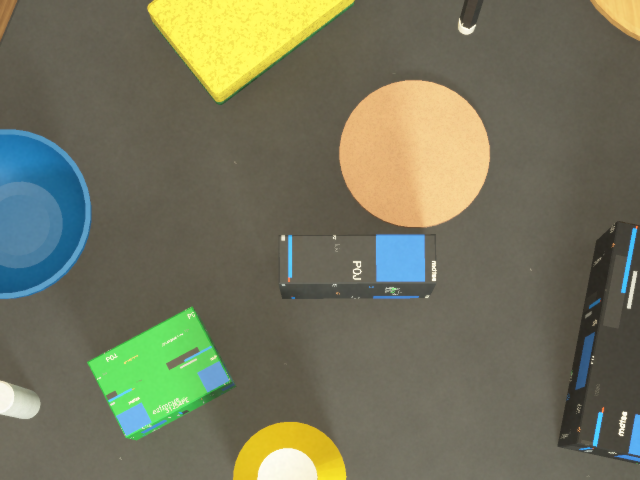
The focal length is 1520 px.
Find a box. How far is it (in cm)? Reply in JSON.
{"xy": [356, 266], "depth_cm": 85.1}
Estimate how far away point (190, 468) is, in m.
0.903
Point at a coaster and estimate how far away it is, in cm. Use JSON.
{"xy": [414, 154], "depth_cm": 92.8}
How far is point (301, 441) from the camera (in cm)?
79.5
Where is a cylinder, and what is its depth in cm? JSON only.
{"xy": [18, 401], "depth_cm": 84.6}
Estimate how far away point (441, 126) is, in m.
0.931
